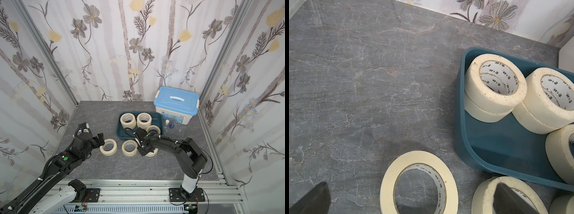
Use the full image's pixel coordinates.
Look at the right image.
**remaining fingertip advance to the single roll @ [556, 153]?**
Approximately 7.4 in

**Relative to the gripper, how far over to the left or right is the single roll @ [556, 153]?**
Right: 11.4 in

